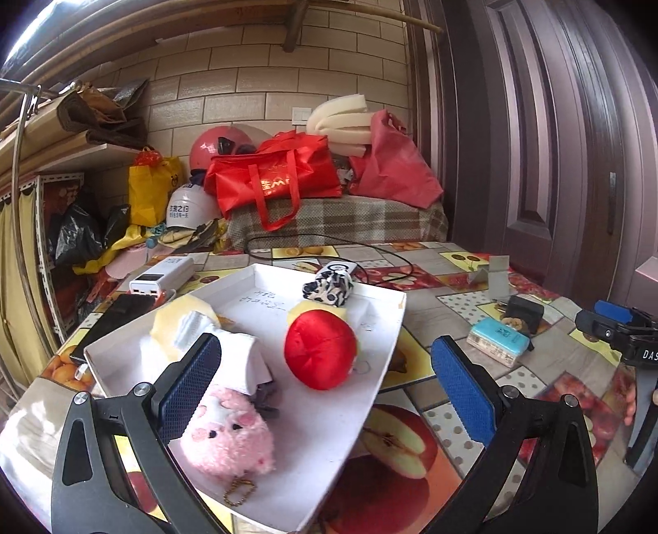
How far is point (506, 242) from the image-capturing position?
2.442 ft

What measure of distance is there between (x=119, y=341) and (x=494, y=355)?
414mm

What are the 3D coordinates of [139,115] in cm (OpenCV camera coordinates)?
(-82.9, -68.6, 74.0)

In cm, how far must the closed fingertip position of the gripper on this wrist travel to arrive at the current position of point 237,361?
6.2

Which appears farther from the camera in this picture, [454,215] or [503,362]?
[454,215]

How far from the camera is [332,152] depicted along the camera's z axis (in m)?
0.84

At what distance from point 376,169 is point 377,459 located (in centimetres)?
74.8

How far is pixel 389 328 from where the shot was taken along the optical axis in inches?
11.92

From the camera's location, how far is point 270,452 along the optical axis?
0.12m

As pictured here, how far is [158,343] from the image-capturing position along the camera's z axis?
171mm

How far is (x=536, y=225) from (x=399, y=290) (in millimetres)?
615

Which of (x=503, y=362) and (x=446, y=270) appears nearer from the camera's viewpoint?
(x=503, y=362)

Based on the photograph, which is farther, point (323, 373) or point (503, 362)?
point (503, 362)

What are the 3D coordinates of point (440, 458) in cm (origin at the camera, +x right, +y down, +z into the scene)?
(8.5, 14.1, 13.4)

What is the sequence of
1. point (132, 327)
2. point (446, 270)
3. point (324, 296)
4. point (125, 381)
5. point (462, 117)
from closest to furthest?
point (125, 381) → point (132, 327) → point (324, 296) → point (446, 270) → point (462, 117)

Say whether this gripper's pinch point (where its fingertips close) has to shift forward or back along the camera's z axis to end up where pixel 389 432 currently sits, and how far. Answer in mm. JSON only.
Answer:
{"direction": "forward", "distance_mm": 33}

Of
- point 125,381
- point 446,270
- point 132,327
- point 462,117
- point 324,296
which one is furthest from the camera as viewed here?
point 462,117

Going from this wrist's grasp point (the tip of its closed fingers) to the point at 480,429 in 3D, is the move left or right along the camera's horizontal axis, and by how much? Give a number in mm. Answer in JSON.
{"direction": "right", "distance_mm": 51}

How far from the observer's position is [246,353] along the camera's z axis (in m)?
0.15

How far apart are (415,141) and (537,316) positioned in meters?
0.90

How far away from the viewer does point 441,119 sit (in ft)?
2.55

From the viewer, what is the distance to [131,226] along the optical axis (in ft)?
2.25

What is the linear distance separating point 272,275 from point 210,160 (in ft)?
1.81

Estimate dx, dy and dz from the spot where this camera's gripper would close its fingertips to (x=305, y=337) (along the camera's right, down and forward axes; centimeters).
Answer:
(-1.6, 2.0, 6.3)

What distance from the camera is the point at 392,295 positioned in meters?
0.32

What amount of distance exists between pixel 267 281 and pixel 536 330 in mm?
428

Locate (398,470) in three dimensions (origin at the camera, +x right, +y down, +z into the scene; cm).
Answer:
(5.1, 14.0, 12.9)
